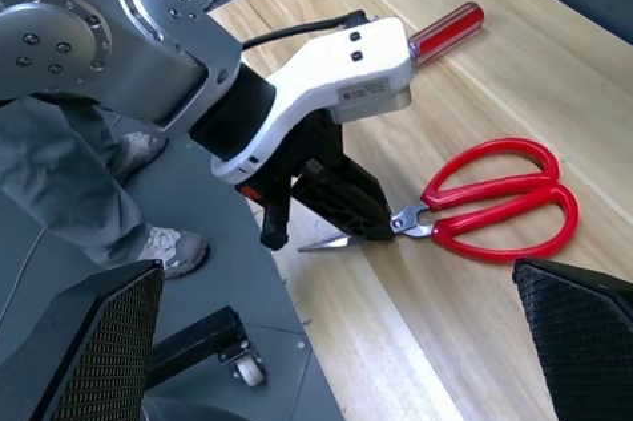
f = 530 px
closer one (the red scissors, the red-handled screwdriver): red scissors
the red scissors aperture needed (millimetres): 91
